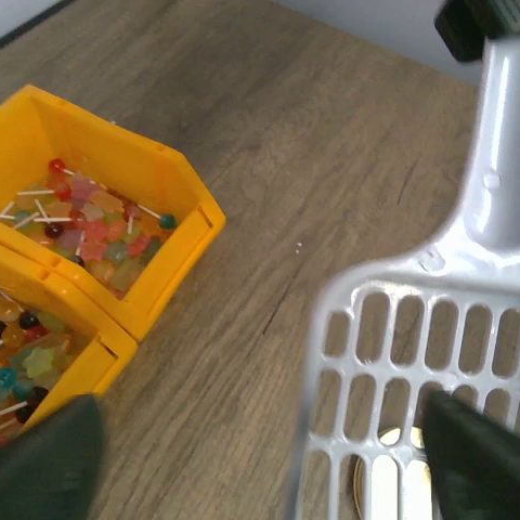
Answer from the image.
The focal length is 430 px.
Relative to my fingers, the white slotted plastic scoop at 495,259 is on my right.
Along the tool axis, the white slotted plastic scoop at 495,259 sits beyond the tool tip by 1.0 inches.
